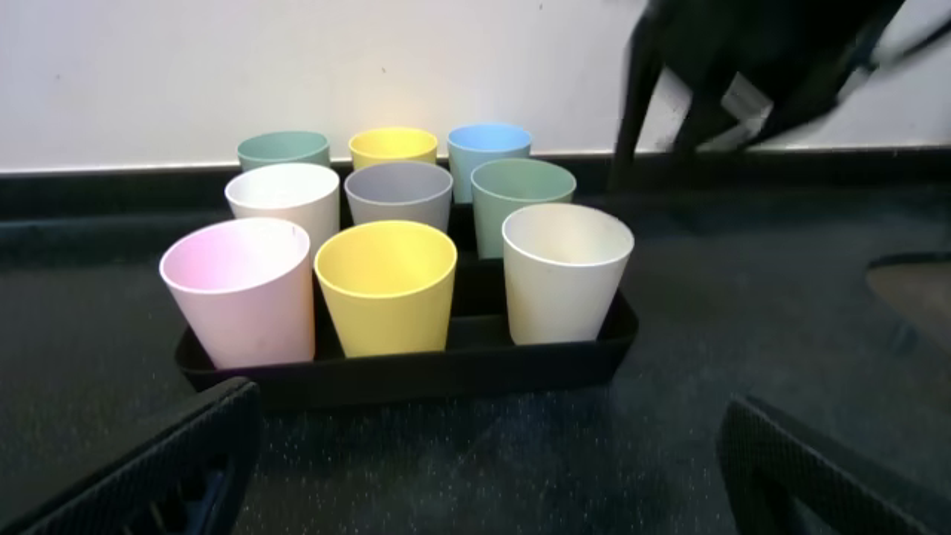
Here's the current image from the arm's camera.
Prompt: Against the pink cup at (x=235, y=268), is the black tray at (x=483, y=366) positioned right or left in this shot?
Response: right

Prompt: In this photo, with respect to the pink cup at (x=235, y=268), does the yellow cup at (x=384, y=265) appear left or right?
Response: right

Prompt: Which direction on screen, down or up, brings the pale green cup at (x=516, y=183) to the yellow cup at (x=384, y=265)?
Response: down

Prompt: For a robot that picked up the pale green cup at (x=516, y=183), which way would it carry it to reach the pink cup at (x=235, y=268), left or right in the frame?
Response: left

